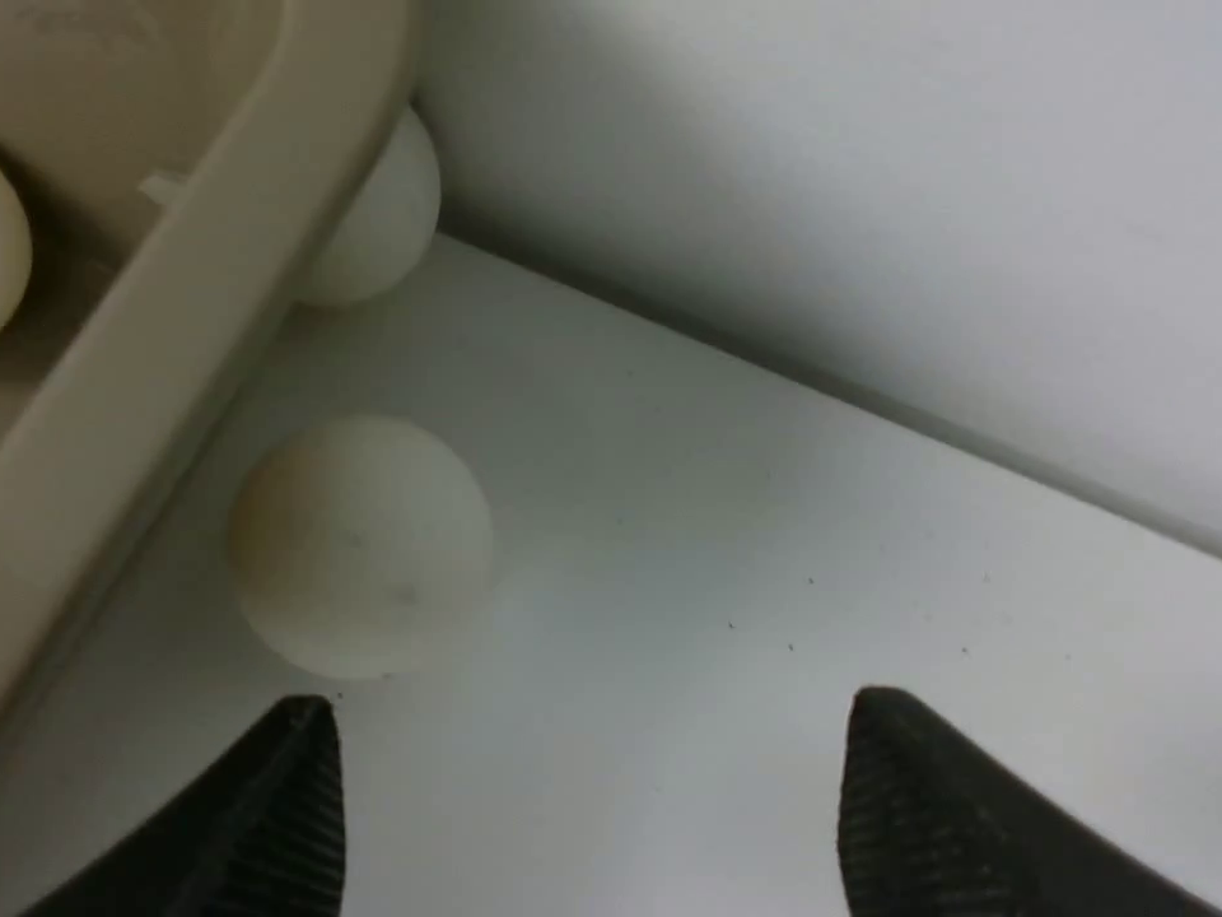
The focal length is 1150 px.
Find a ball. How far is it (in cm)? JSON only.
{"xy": [372, 252], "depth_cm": 18.9}
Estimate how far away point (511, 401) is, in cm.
21.0
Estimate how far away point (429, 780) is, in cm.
18.7
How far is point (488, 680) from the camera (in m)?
0.19
